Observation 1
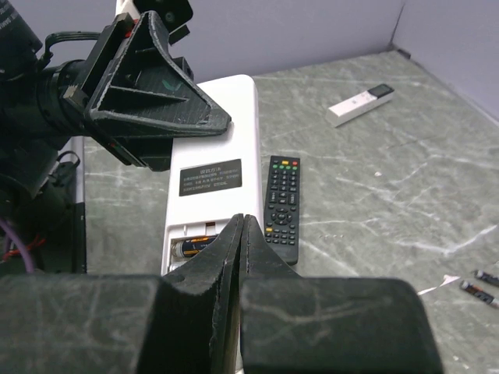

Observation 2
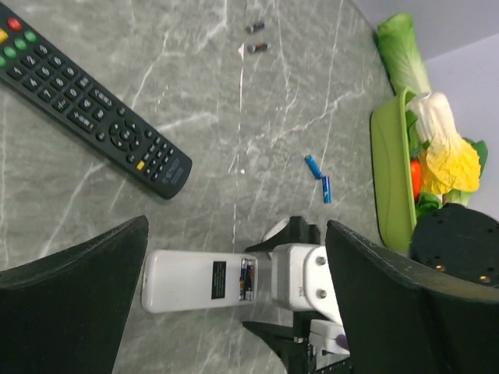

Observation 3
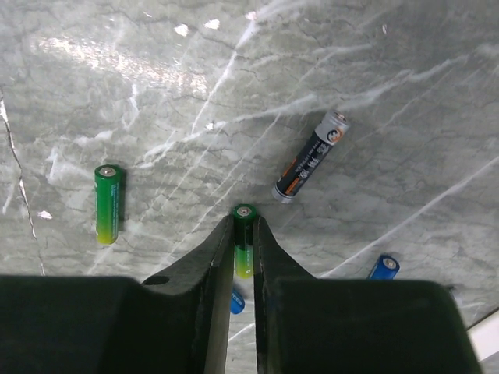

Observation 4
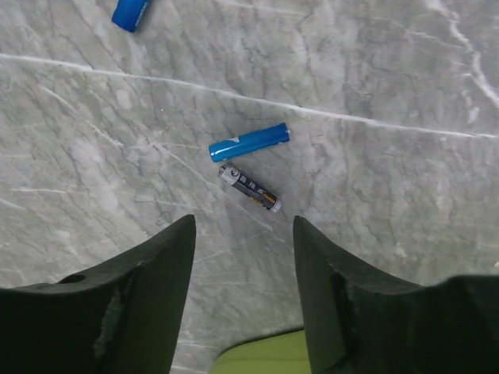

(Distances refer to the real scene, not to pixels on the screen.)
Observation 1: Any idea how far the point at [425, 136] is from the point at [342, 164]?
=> 17.5 cm
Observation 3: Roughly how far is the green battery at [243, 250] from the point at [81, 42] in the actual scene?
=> 10.9 cm
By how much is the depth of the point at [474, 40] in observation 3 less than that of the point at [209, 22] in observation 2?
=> 26.8 cm
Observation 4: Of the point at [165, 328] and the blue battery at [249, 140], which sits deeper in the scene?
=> The blue battery at [249, 140]
